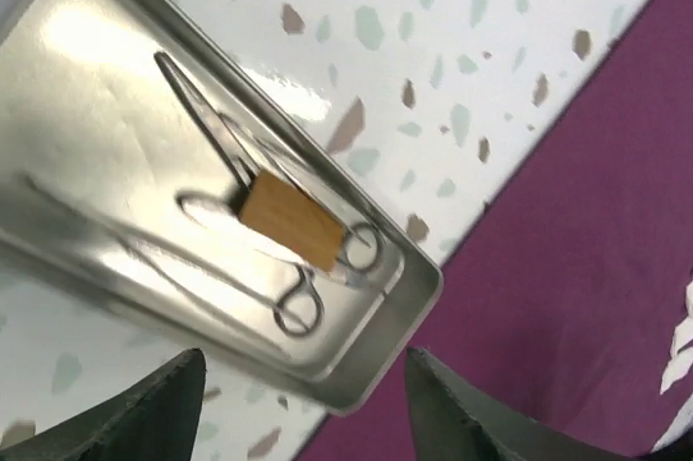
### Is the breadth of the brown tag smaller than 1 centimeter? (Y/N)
N

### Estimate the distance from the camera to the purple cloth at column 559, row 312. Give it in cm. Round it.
approximately 38 centimeters

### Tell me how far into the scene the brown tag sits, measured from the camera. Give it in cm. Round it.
approximately 21 centimeters

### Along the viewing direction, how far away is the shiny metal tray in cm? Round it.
approximately 15 centimeters

